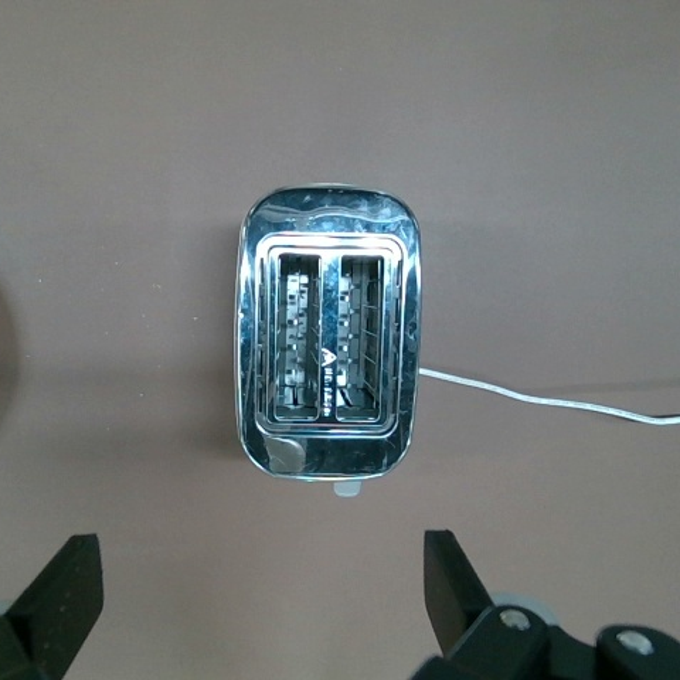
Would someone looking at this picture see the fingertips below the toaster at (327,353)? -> Yes.
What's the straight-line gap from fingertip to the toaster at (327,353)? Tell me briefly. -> Around 31 centimeters, I'd say.
